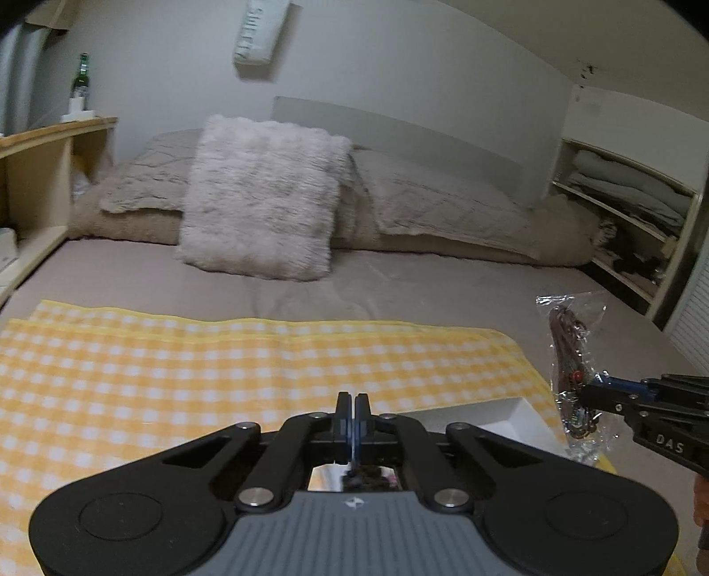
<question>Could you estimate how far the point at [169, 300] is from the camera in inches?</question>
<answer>21.8</answer>
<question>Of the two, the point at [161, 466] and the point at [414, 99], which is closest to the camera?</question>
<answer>point at [161, 466]</answer>
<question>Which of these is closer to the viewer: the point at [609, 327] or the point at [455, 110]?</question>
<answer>point at [609, 327]</answer>
